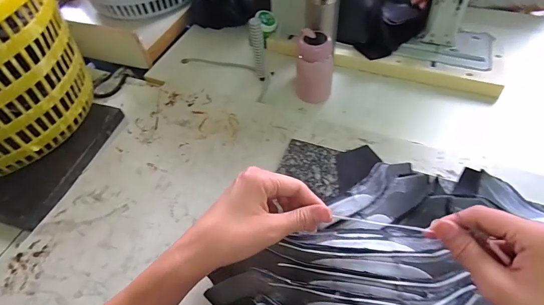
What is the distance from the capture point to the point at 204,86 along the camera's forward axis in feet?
2.488

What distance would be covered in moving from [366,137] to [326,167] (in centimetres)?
11.4

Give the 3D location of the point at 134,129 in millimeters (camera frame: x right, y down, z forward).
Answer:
(-280, -47, 686)

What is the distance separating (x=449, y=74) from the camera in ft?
2.370

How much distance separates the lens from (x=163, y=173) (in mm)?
618

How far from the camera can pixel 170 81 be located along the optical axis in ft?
2.572

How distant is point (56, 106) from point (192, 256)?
535 mm

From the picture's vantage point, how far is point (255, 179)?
293 millimetres

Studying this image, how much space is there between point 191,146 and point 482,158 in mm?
539

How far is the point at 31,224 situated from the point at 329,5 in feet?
2.221

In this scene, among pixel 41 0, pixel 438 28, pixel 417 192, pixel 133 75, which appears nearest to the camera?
pixel 417 192

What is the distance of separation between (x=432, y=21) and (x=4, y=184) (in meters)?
0.958

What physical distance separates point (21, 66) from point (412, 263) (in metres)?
0.640

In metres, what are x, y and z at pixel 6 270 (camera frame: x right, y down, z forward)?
(-0.414, 0.185, 0.524)

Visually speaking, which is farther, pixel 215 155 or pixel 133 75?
pixel 133 75

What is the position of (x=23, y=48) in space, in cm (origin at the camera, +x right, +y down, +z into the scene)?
(-39.9, -16.8, 54.0)

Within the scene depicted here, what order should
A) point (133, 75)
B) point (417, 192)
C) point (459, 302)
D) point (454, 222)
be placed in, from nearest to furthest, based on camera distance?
1. point (454, 222)
2. point (459, 302)
3. point (417, 192)
4. point (133, 75)

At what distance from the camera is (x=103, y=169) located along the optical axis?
0.633m

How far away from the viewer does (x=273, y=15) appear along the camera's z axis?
0.828 metres

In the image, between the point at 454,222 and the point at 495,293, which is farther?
the point at 454,222

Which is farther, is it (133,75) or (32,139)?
(133,75)

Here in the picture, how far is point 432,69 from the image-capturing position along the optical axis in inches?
29.01

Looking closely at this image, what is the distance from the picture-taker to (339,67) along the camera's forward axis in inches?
29.94
